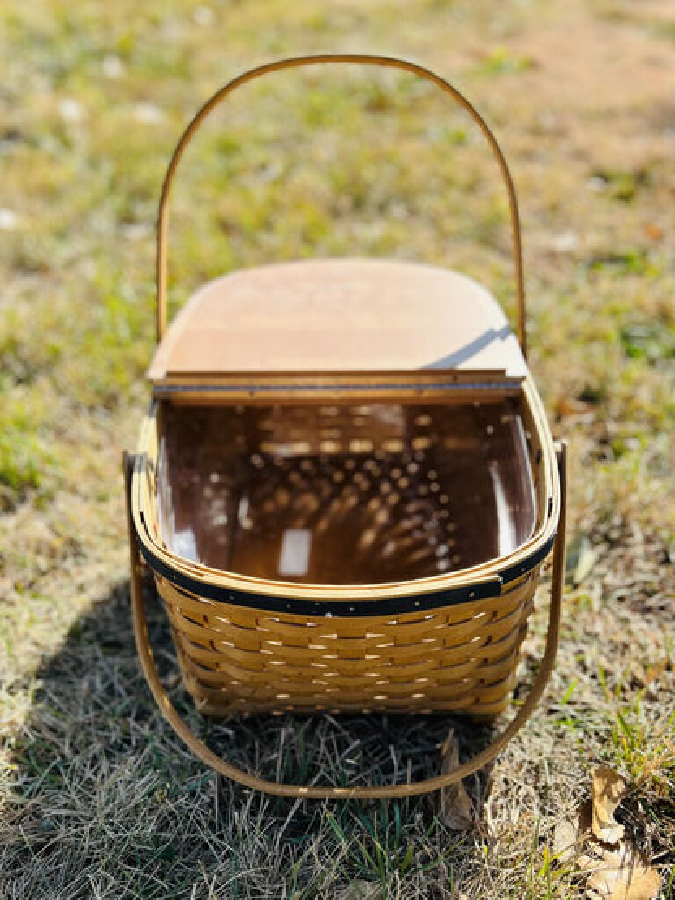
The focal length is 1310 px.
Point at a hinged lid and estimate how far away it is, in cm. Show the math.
Pixel: (336, 325)
Edge pixels: (167, 331), (505, 318)
Apparent size = sqrt((505 - 167)**2 + (331 - 318)**2) = 338 px
Actual size ~ 25.6 cm
Distance = focal length * actual size / apparent size = 1310 * 25.6 / 338 = 99.2 cm
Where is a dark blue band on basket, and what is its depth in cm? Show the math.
Pixel: (343, 604)
Edge pixels: (154, 571), (544, 558)
Apparent size = sqrt((544 - 154)**2 + (571 - 558)**2) = 390 px
Actual size ~ 23.2 cm
Distance = focal length * actual size / apparent size = 1310 * 23.2 / 390 = 77.9 cm
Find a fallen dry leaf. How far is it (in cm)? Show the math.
Pixel: (455, 792)
Edge pixels: (450, 732), (460, 831)
Apparent size = sqrt((460 - 450)**2 + (831 - 732)**2) = 100 px
Actual size ~ 6.7 cm
Distance = focal length * actual size / apparent size = 1310 * 6.7 / 100 = 87.8 cm
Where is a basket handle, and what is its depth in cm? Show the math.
Pixel: (346, 792)
Edge pixels: (154, 694), (550, 672)
Apparent size = sqrt((550 - 154)**2 + (694 - 672)**2) = 397 px
Actual size ~ 25.7 cm
Distance = focal length * actual size / apparent size = 1310 * 25.7 / 397 = 84.8 cm
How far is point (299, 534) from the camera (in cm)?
108.7
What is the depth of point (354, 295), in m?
1.038
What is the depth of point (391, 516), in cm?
110.4
